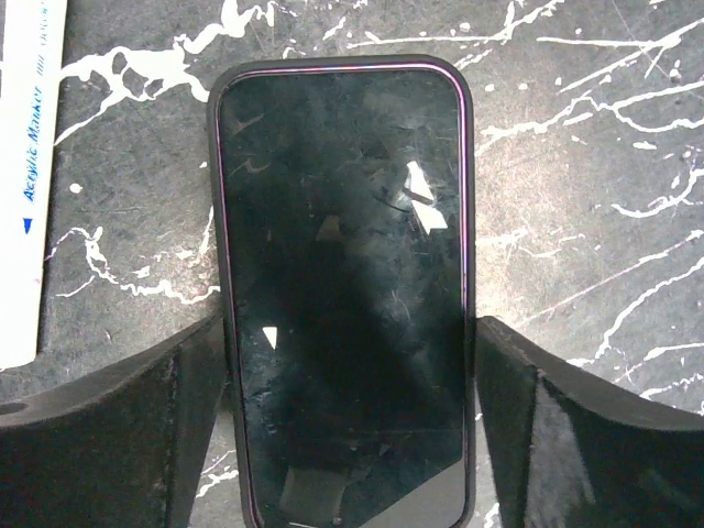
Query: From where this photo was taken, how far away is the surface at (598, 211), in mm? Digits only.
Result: 151
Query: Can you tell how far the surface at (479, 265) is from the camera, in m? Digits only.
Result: 0.153
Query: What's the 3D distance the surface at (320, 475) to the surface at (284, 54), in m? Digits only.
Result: 0.126
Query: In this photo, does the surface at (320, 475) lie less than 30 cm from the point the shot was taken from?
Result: Yep
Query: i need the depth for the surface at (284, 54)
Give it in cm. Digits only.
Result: 14.3
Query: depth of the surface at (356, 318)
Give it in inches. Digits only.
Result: 5.4
